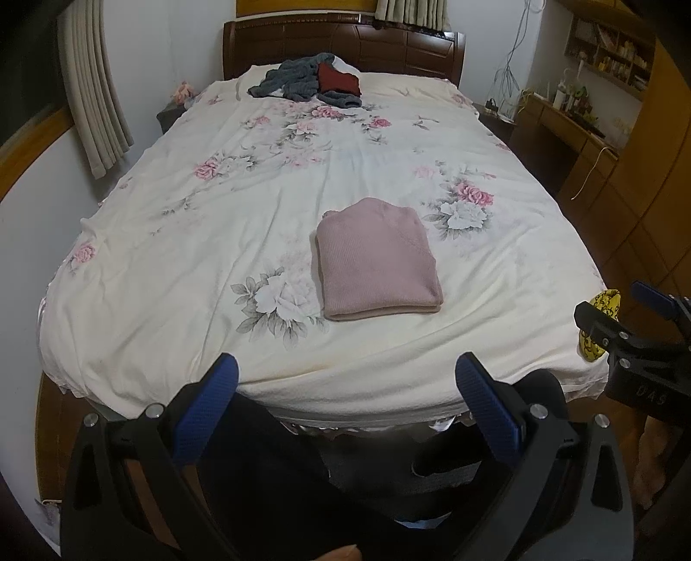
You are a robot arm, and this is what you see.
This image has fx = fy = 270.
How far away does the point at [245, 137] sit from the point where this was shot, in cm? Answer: 86 centimeters
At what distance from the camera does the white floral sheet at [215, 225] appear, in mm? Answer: 573 millimeters
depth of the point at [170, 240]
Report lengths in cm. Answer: 53 centimeters
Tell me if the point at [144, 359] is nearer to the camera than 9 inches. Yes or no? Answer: No
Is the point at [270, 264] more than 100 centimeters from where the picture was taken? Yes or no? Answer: No
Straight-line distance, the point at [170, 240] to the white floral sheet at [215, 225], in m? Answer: 0.12 meters
